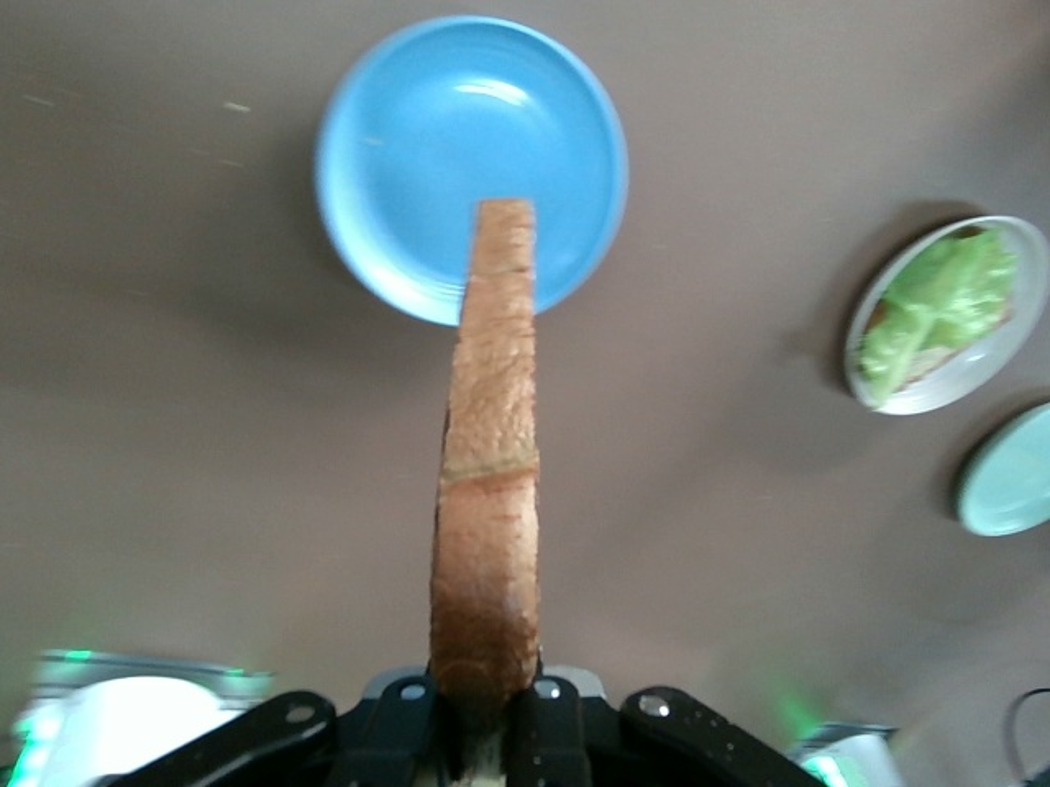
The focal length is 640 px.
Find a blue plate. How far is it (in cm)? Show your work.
Position in the image: (465, 110)
Edges: (317, 191), (623, 144)
Size in pixels = √((623 - 317)² + (191 - 144)²) = 310 px
Physical size ≈ 20.0 cm
Distance from the camera = focal length · physical size / size in pixels = 640 · 20.0 / 310 = 41.3 cm
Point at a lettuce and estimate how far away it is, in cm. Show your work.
Position in the image: (945, 302)
Edges: (858, 357), (1012, 254)
Size in pixels = √((1012 - 858)² + (357 - 254)²) = 185 px
Physical size ≈ 15.8 cm
Distance from the camera = focal length · physical size / size in pixels = 640 · 15.8 / 185 = 54.7 cm
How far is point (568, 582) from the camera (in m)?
0.686
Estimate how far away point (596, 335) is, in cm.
53.0
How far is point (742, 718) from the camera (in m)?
0.941
